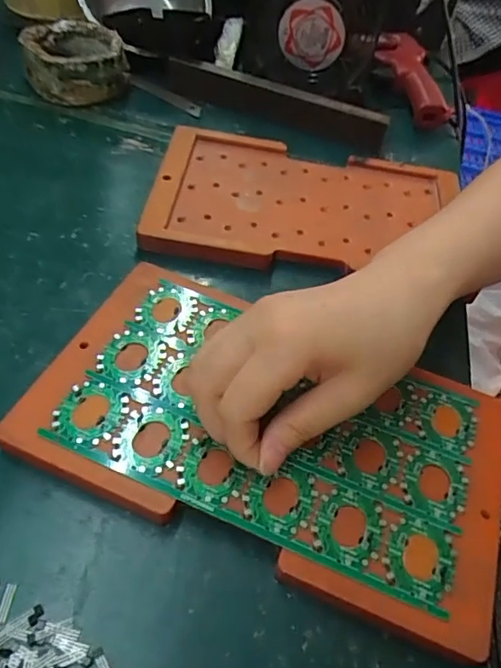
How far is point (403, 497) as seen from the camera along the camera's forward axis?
0.841ft

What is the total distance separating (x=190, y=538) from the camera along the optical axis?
9.71 inches

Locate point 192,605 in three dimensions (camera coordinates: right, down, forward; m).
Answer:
(-0.025, 0.118, 0.230)

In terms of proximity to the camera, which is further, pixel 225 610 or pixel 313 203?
pixel 313 203

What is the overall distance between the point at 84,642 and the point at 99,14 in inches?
20.27

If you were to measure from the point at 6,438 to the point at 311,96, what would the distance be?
378mm

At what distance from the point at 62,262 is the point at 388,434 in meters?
0.231

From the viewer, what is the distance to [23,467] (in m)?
0.259

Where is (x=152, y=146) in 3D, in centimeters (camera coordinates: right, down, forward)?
(-8.1, -15.7, 44.3)

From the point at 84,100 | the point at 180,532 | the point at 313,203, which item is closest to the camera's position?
the point at 180,532

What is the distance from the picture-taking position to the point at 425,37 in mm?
633

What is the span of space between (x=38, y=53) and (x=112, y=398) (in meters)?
0.327

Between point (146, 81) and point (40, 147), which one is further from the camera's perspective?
point (146, 81)

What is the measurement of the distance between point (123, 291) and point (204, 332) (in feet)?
0.185

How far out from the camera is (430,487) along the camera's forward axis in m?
0.261

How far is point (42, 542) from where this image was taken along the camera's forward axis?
0.783 ft

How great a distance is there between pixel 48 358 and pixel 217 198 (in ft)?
0.568

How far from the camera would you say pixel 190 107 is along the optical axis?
0.487 m

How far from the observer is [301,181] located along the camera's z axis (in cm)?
42.2

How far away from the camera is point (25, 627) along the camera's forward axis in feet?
0.707

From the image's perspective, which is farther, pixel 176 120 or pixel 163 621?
pixel 176 120

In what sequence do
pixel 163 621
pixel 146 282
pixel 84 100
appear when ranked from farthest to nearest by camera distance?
pixel 84 100, pixel 146 282, pixel 163 621

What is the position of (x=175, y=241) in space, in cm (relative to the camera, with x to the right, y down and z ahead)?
(-5.1, -6.2, 35.7)
